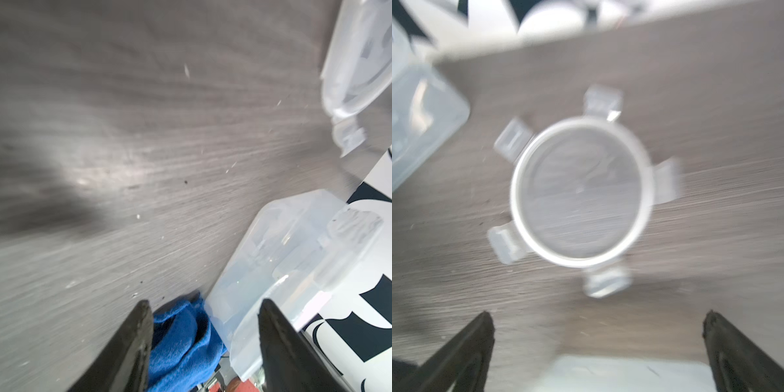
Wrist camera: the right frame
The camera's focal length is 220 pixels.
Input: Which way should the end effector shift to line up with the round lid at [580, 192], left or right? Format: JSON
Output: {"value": "left"}
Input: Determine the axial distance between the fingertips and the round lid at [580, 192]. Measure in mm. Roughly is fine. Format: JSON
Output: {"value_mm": 155}
